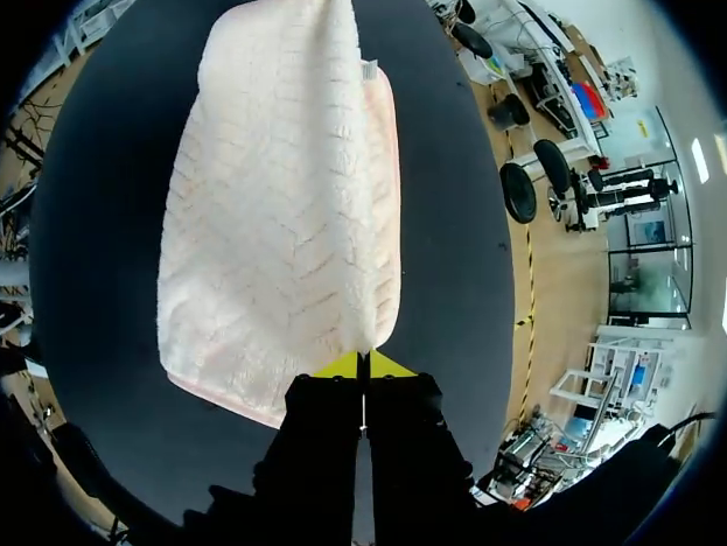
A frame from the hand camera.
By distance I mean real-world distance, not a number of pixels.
Kindly provide the distance between pixel x=188, y=433 and pixel x=302, y=145. 11 inches
What's the z-distance of pixel x=188, y=433 from the camera? 6 inches
Distance between pixel x=381, y=250 and pixel x=406, y=153 please 5 inches
